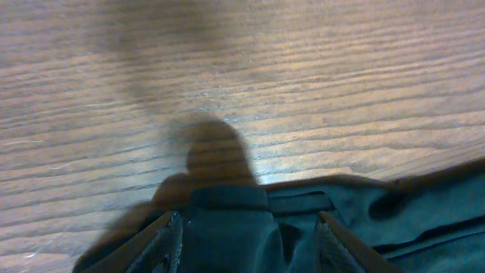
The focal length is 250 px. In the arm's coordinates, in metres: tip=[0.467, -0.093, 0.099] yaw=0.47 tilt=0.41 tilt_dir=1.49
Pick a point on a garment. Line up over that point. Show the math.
Garment: pixel (336, 227)
Where the gripper would land: (214, 164)
Gap right in the picture ≈ 0.026 m
Gap up in the picture ≈ 0.007 m, after correcting for the viewing angle (in raw pixels, the point is below the landing spot)
Picture right, in the arm's axes = (cos(yaw), sin(yaw)) = (cos(0.47), sin(0.47)) = (0.892, 0.453)
Picture up, in the arm's axes = (-sin(yaw), cos(yaw)) = (-0.453, 0.892)
Move = gap right · picture right + gap up · picture up = 0.026 · (0.892, 0.453) + 0.007 · (-0.453, 0.892) = (0.020, 0.018) m
Goal = tip + move = (0.467, -0.093) + (0.020, 0.018) = (0.487, -0.075) m
Length of the move = √(0.020² + 0.018²) = 0.027 m
Lined up before the move (within 0.02 m)? 0.027 ≥ 0.02, so no
